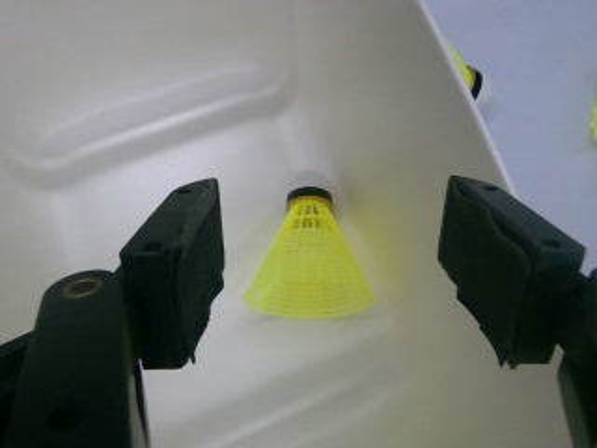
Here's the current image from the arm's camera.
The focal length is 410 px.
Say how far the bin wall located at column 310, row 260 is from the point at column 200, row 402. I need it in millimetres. 99 mm
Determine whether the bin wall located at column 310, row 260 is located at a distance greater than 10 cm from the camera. Yep
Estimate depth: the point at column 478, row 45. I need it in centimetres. 28.4 cm
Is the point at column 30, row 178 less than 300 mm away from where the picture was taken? Yep
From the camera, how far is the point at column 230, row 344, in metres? 0.230 m
